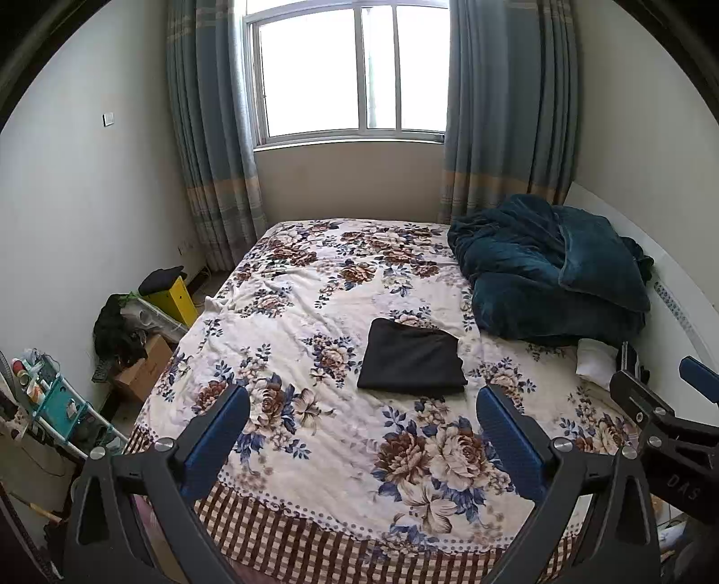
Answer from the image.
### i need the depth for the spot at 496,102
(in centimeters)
roughly 126.9 centimeters

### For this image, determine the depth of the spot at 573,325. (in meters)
roughly 0.794 meters

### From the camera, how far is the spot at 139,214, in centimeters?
roughly 134.0 centimeters

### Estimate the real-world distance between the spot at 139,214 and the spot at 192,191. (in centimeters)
roughly 46.9 centimeters

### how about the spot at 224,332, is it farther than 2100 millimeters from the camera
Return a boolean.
false

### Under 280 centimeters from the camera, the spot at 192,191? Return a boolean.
true

